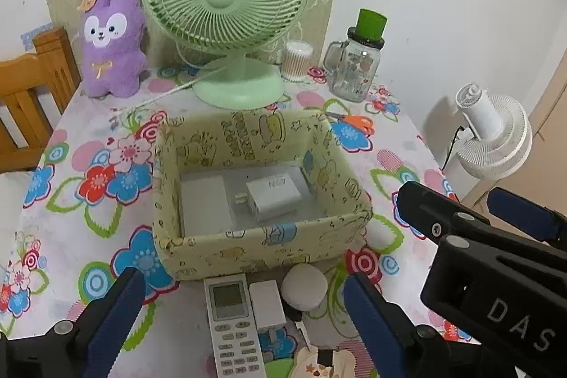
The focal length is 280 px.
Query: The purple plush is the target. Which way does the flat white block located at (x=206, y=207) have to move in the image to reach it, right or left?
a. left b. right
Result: a
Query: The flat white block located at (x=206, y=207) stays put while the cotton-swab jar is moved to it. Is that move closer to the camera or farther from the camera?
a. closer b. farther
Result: a
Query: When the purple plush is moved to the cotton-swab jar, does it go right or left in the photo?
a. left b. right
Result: b
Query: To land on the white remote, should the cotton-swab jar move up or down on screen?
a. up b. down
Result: b
